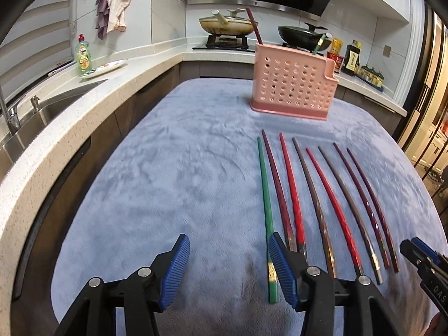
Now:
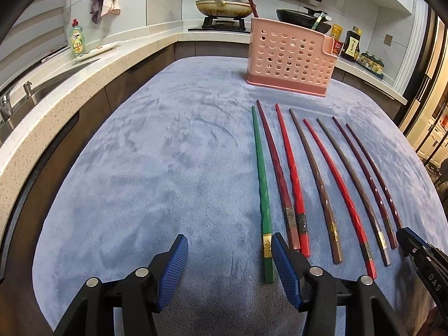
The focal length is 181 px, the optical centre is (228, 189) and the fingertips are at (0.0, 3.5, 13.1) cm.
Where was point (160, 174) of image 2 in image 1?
[175, 208]
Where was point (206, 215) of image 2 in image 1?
[219, 246]
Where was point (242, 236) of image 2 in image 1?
[250, 264]
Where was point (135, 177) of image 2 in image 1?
[152, 210]
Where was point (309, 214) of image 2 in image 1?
[308, 243]
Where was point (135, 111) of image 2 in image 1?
[146, 140]
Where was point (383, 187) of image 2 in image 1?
[379, 211]
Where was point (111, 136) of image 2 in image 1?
[124, 164]
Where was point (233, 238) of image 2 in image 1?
[242, 265]
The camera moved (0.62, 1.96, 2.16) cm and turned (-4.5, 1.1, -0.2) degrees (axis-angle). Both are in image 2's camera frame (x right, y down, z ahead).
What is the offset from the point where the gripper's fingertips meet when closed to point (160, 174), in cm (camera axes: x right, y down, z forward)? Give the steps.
Same point in image 1: (175, 208)
Lens distortion: small
Without the rotation = (175, 208) rotated by (4.5, -1.1, 0.2) degrees = (171, 194)
Parallax in y = 194 - 174 = 20 px
Pixels from centre = 194 - 189 = 5 px
Depth = (focal length · move down - pixels from centre · move ahead) / parallax = (181 · 1.96 - 5 · 2.16) / 20 = (354.76 - 10.8) / 20 = 343.96 / 20 = 17.2 cm
Right of the camera ≈ -6.8 cm
Down from the camera ≈ -1.4 cm
From the fingertips = (right, down, depth) - fingertips = (-6.8, -1.4, 17.2) - (0.0, 3.5, 13.1) = (-6.8, -4.9, 4.1) cm
If I closed now, would that point be between the fingertips? no
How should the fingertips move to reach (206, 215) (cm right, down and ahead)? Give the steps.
Same point in image 1: (219, 246)
Lens distortion: too large to triangulate
Depth ≈ 15.0 cm
Right of the camera = (x - centre x) · depth / focal length = (206 - 228) · 15.0 / 181 = -1.8 cm
Down from the camera = (y - centre y) · depth / focal length = (215 - 189) · 15.0 / 181 = 2.2 cm
From the fingertips = (right, down, depth) - fingertips = (-1.8, 2.2, 15.0) - (0.0, 3.5, 13.1) = (-1.8, -1.3, 1.9) cm
If I closed now, would that point be between the fingertips? no
